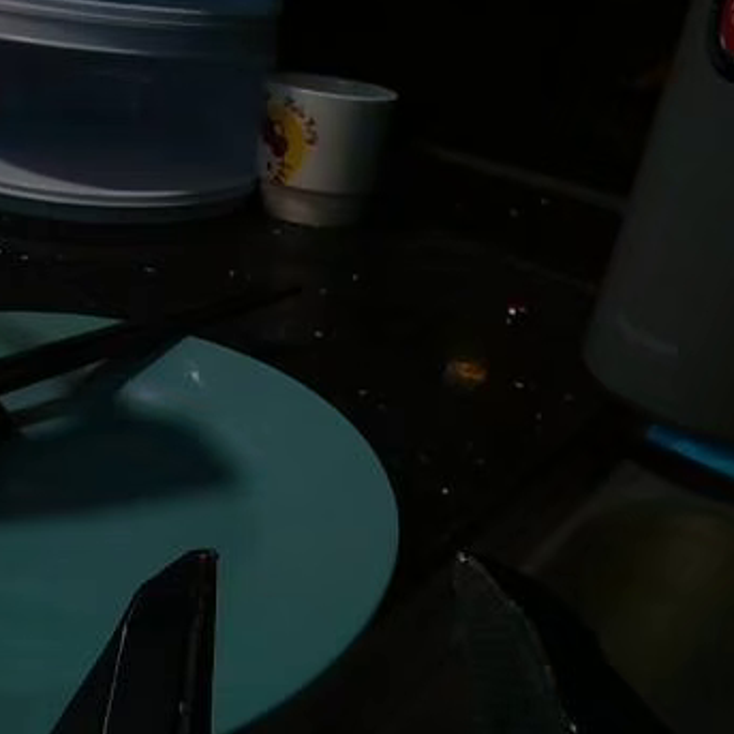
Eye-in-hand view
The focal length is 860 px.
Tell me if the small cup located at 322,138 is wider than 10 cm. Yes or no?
no
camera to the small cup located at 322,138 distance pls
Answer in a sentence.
The camera depth at the small cup located at 322,138 is 52.0 cm.
